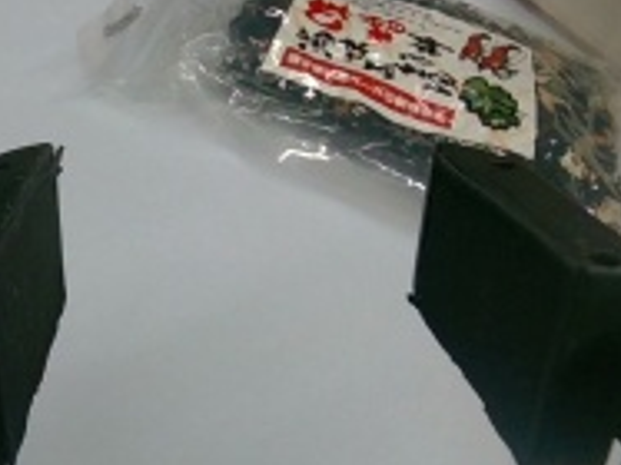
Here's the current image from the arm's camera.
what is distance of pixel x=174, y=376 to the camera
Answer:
22.1 centimetres
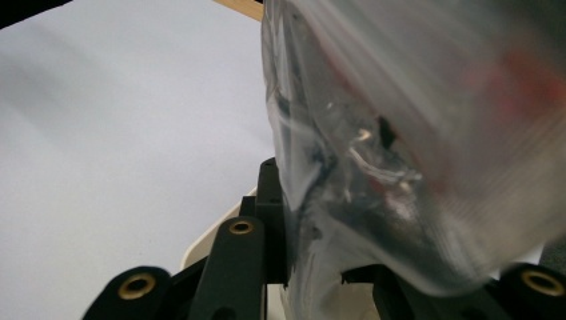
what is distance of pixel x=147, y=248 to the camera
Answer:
27.2 centimetres
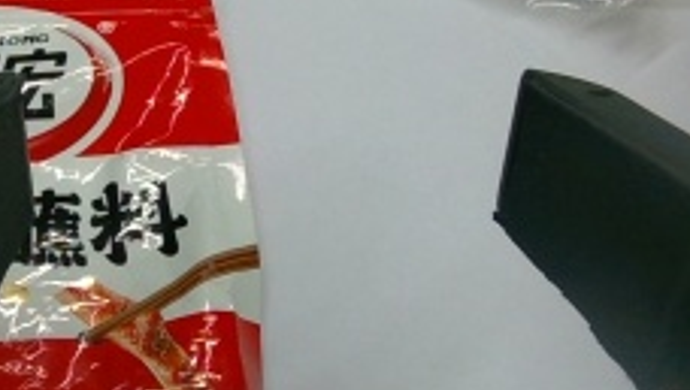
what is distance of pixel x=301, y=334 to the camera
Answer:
18.7 centimetres
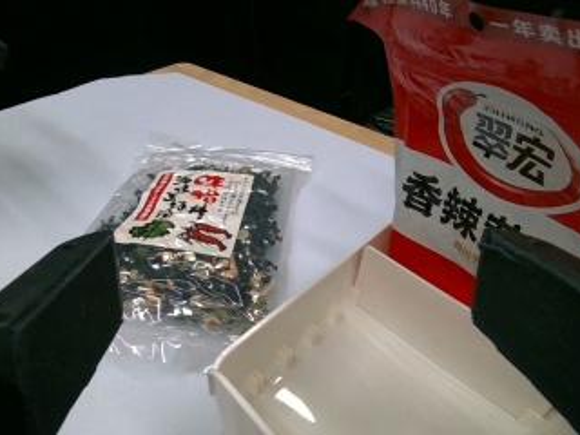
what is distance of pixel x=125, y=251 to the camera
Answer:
29.8 centimetres
